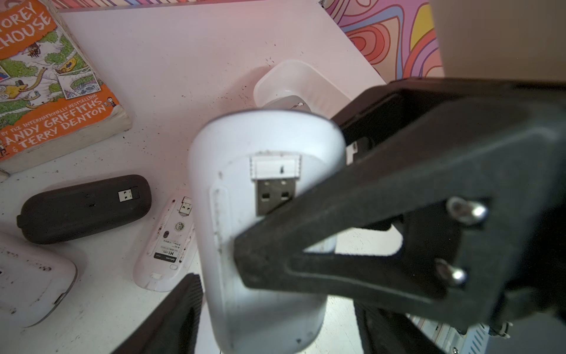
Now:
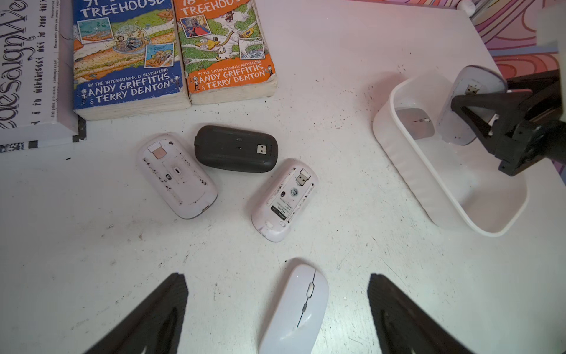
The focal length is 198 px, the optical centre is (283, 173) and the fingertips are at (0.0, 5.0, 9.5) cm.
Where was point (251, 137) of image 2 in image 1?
[106, 186]
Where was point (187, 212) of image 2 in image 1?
[31, 317]
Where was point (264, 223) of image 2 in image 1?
[150, 277]
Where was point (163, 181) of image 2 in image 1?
out of view
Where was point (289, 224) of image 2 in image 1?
[182, 263]
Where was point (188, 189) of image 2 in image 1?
[22, 288]
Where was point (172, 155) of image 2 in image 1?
out of view
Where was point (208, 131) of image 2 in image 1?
[37, 202]
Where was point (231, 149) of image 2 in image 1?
[81, 211]
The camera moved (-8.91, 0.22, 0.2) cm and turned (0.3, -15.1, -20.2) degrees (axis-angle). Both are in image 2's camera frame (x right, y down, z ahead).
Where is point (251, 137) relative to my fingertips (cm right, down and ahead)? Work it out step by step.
Match in image 1: (106, 186)
Lens distortion: small
Corrected for the turn = (106, 186) rotated by (-0.3, 15.1, 20.2) degrees = (188, 141)
Disparity in x = 188 - 251 = -63 px
Pixels from centre = 188 - 283 = -95 px
Depth = (focal length * move right - pixels from centre * move ahead) / disparity = (198 * (-8.91) - (-95) * 0.2) / (-63) = (-1764.18 - (-19)) / (-63) = -1745.18 / (-63) = 27.7 cm
Right of the camera: about -4.4 cm
Down from the camera: about -4.7 cm
From the fingertips = (right, down, depth) - fingertips = (-4.4, -4.7, 27.7) - (0.0, 5.0, 9.5) = (-4.4, -9.7, 18.2) cm
If I closed now, would that point be between the fingertips? no
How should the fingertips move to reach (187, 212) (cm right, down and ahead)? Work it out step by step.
Match in image 1: (31, 317)
Lens distortion: small
Corrected for the turn = (31, 317) rotated by (-0.3, 15.1, 20.2) degrees = (111, 218)
Disparity in x = 111 - 187 = -76 px
Pixels from centre = 111 - 283 = -172 px
Depth = (focal length * move right - pixels from centre * move ahead) / disparity = (198 * (-8.91) - (-172) * 0.2) / (-76) = (-1764.18 - (-34.4)) / (-76) = -1729.78 / (-76) = 22.8 cm
Right of the camera: about -11.0 cm
Down from the camera: about 4.2 cm
From the fingertips = (right, down, depth) - fingertips = (-11.0, 4.2, 22.8) - (0.0, 5.0, 9.5) = (-11.0, -0.8, 13.3) cm
If I closed now, would that point be between the fingertips? no
